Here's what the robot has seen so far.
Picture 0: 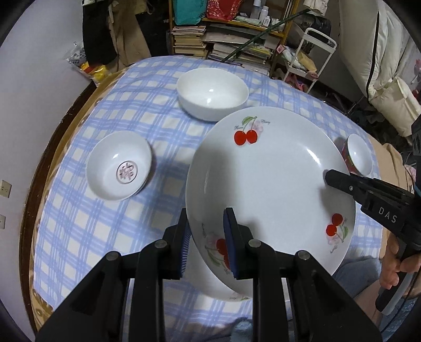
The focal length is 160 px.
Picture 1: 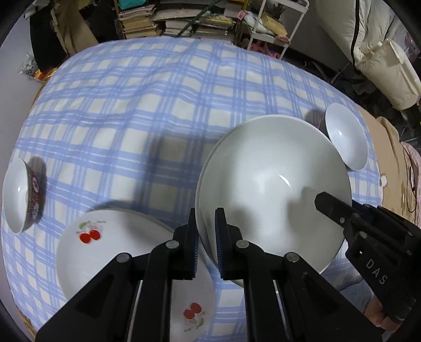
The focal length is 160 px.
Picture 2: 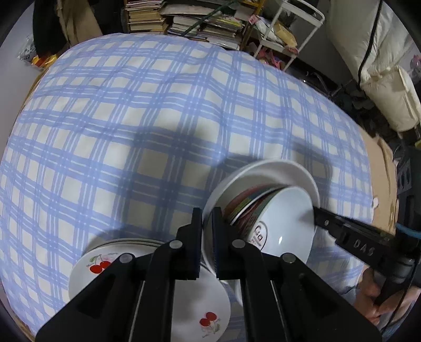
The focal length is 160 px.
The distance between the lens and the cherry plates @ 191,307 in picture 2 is 5 inches.
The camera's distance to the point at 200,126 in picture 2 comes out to 8 inches.
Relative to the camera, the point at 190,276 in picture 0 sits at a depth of 8 inches.
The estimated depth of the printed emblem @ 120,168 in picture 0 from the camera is 10 inches.
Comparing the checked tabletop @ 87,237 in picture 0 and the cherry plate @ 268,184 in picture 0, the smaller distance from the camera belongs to the cherry plate.
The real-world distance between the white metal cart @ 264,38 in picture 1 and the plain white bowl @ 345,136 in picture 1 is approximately 24 inches.
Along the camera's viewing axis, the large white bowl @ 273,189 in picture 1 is 6 inches out.
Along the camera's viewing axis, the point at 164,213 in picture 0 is 10 inches out.
